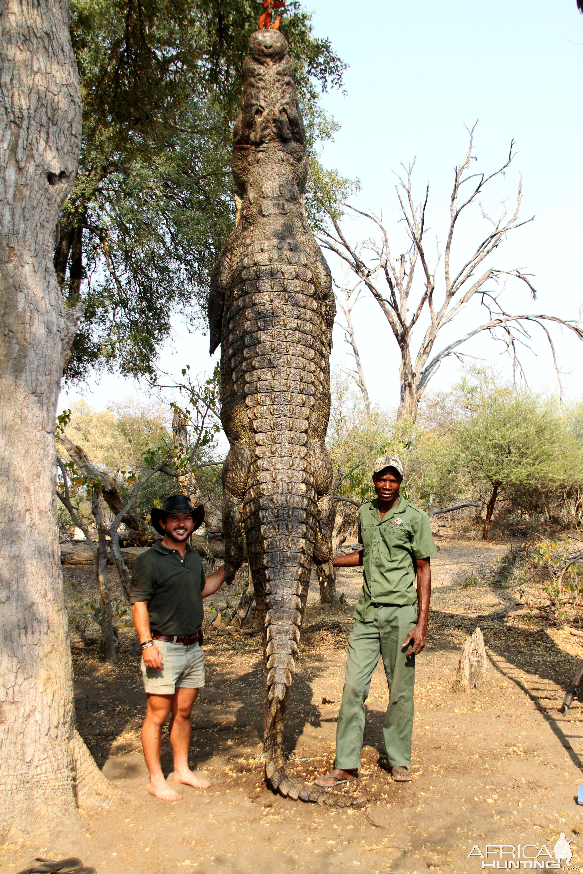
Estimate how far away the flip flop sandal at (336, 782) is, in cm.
336.3
